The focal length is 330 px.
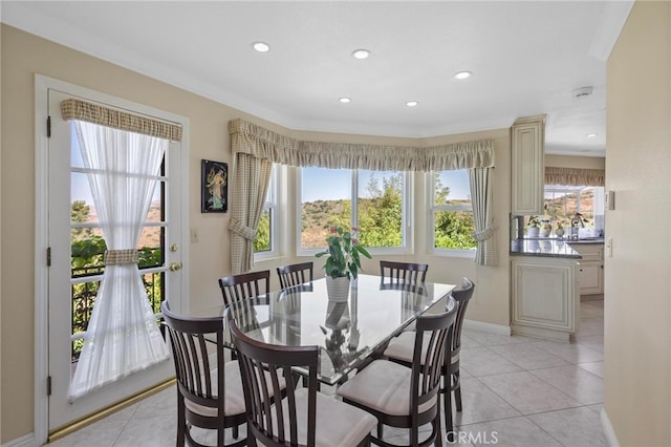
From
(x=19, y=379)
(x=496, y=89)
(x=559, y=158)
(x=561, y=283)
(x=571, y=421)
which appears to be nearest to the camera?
(x=19, y=379)

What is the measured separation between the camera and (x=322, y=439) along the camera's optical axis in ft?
4.32

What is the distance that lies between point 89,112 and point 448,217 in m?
3.85

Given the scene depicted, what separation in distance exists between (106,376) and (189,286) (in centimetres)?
83

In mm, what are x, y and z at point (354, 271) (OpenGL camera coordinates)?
(146, -358, -2439)

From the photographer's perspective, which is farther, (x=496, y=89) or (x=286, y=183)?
(x=286, y=183)

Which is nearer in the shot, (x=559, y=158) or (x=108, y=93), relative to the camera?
(x=108, y=93)

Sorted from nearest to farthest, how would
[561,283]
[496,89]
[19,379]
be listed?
1. [19,379]
2. [496,89]
3. [561,283]

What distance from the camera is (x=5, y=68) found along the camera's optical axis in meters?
1.79

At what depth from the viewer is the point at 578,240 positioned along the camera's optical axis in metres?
5.48

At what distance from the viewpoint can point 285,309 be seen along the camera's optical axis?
2209mm

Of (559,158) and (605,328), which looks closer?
(605,328)

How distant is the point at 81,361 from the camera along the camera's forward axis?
2152 millimetres

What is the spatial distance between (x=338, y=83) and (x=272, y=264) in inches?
81.7

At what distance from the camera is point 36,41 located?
192cm

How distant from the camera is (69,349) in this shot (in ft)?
6.89

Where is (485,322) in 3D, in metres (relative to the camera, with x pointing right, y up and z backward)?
(1.84, -1.21, -3.98)

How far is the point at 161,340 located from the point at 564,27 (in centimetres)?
358

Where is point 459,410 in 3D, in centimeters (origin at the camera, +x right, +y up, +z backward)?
(88, -132, -229)

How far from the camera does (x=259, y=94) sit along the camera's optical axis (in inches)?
125

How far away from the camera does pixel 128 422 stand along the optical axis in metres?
2.19

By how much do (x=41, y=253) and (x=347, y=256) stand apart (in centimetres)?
192

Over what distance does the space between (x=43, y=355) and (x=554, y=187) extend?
7510mm
